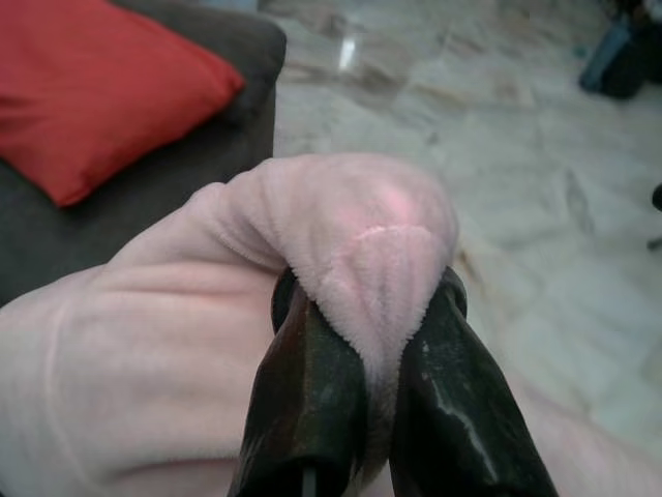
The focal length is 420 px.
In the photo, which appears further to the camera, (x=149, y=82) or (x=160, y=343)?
(x=149, y=82)

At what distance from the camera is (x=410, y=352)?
2.28 inches

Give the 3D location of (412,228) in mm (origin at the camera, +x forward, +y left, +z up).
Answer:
(65, -12, 3)

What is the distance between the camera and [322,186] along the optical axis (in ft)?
0.259

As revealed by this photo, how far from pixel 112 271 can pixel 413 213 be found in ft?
0.311

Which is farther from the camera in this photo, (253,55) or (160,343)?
(253,55)

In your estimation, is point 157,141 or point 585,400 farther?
point 585,400

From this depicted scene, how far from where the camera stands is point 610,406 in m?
0.916

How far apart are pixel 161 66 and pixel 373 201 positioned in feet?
2.434

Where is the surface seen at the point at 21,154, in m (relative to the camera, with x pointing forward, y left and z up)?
(0.583, 0.435, 0.126)

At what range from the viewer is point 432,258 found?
0.212 feet

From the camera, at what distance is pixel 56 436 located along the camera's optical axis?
0.114m

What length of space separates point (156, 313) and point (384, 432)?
0.074 m

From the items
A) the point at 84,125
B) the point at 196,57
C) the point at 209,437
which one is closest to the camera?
the point at 209,437

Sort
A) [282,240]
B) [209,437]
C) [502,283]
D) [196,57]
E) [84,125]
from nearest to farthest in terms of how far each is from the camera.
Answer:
[282,240] → [209,437] → [84,125] → [196,57] → [502,283]

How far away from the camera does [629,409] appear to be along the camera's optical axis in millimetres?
916

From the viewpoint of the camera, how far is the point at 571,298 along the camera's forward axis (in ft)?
3.679

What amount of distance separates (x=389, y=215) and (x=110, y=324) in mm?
89

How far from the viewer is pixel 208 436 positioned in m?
0.101

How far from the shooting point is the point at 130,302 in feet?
0.379

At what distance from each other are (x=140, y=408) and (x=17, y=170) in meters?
0.670

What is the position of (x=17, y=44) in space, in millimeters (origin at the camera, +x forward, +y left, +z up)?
(640, 481, 306)

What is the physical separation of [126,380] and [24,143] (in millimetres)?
627
